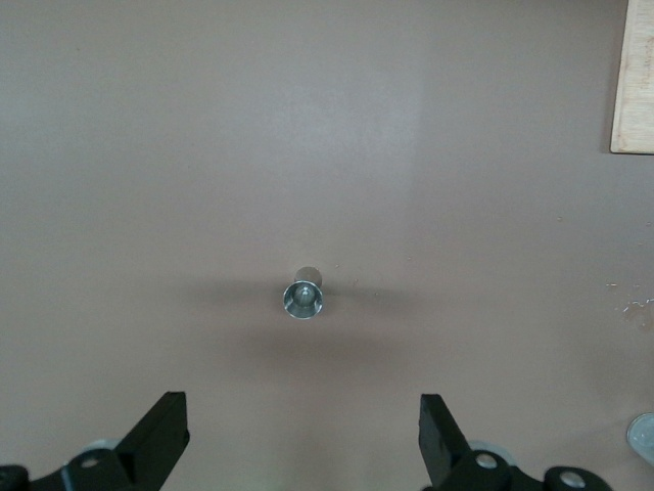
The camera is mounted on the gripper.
Question: is there a metal jigger here
Answer: yes

Question: For the log: distance between pixel (51, 185) and the wooden cutting board @ (634, 83) in inches? Round it.
Answer: 33 in

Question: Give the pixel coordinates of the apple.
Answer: I'd need a view that shows the apple, and this one doesn't.

Question: If you measured straight from pixel (424, 428) to pixel (572, 339) with a ruler, what would you get in inches? Round it.
Answer: 23 in

